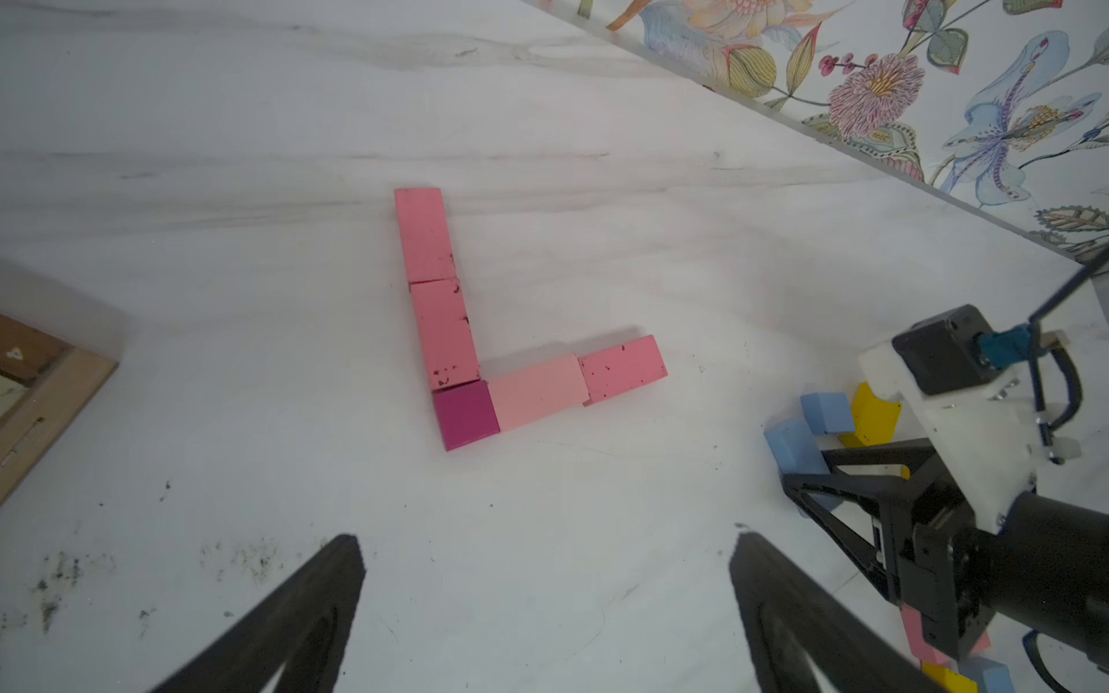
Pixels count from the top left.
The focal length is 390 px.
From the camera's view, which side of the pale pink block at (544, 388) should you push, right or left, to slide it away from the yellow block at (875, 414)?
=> right
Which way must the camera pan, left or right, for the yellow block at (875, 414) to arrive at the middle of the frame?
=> right
